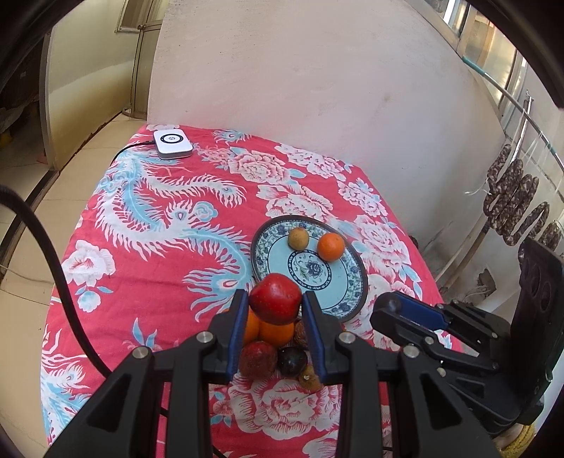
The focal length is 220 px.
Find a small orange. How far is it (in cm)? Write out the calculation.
Position in the image: (331, 243)
Opposite edges: (331, 232), (331, 261)
Size in pixels = 261 − 232 = 29 px
Real size ≈ 3.5 cm
Distance = focal length × real size / size in pixels = 220 × 3.5 / 29 = 26.6 cm
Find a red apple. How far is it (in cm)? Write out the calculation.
Position in the image: (275, 299)
Opposite edges: (253, 288), (298, 310)
Size in pixels = √((298 − 253)² + (310 − 288)²) = 50 px
Real size ≈ 2.8 cm
Distance = focal length × real size / size in pixels = 220 × 2.8 / 50 = 12.3 cm
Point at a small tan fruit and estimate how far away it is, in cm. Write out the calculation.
Position in the image: (298, 237)
Opposite edges: (297, 250), (299, 227)
Size in pixels = √((299 − 297)² + (250 − 227)²) = 23 px
Real size ≈ 2.7 cm
Distance = focal length × real size / size in pixels = 220 × 2.7 / 23 = 25.8 cm
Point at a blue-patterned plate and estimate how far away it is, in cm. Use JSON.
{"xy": [339, 283], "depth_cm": 24.7}
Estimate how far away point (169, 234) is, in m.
0.218
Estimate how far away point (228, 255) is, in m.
0.229
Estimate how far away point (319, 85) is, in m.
0.366
